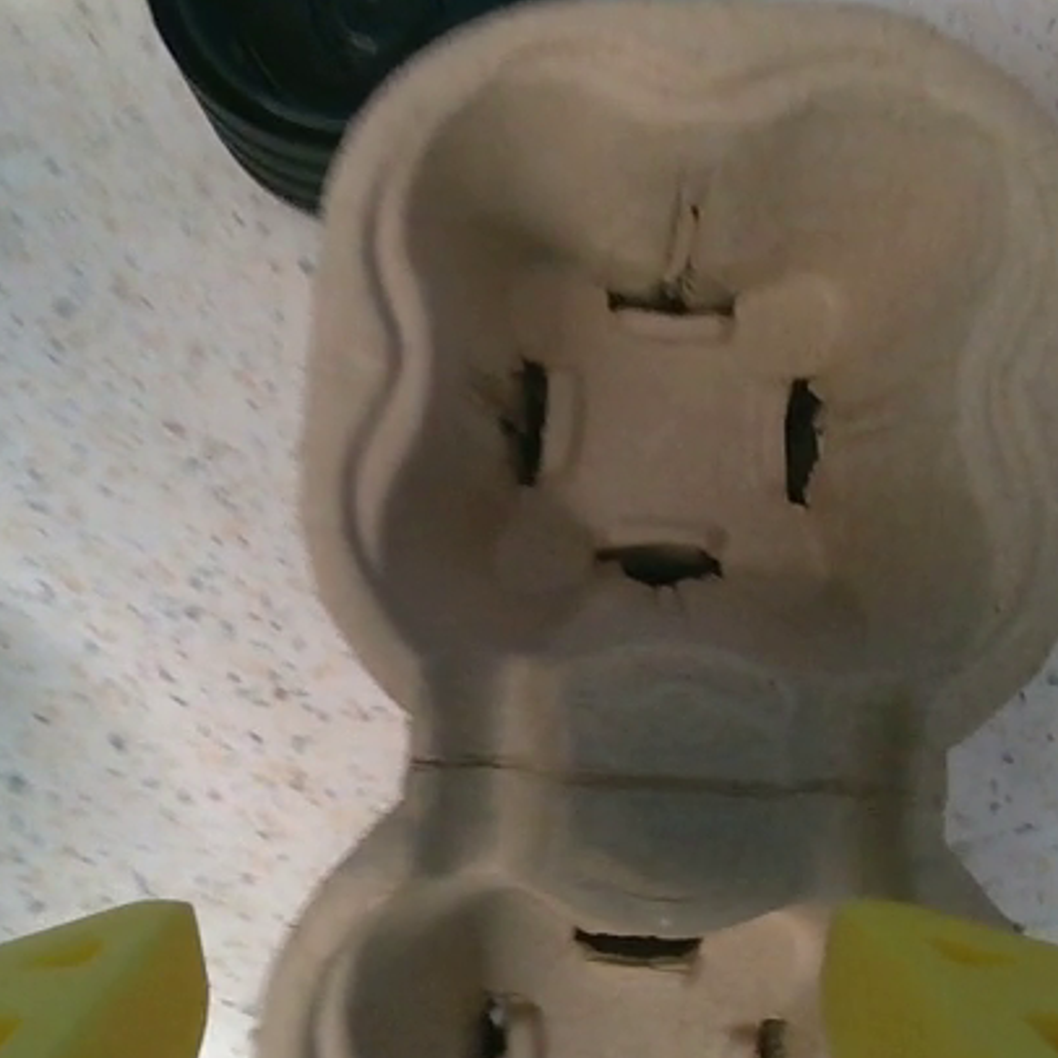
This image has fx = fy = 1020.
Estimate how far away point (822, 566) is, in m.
0.171
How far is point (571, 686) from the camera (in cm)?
13.5
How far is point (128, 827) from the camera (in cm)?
23.8
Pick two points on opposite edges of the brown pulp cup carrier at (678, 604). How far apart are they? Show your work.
True size: about 9.6 cm
Edge pixels: (317, 577), (1055, 634)
Apparent size = sqrt((1055 - 317)^2 + (634 - 577)^2) = 740 px
